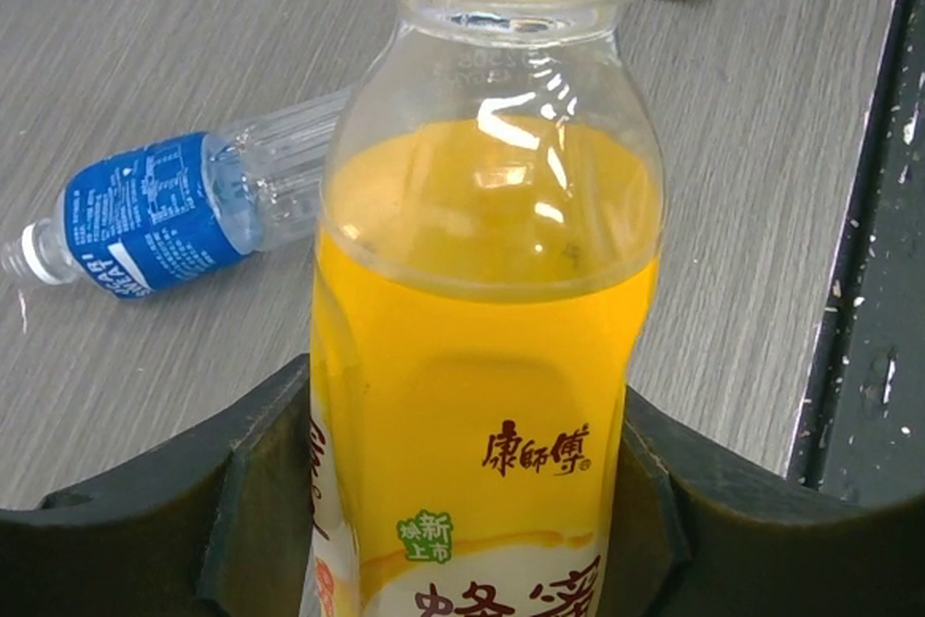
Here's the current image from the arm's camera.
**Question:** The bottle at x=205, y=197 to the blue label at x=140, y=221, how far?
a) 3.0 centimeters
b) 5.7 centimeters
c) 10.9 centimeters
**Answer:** a

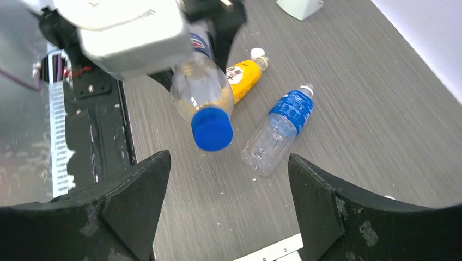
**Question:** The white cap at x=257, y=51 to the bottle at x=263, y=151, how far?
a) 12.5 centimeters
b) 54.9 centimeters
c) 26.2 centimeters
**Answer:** c

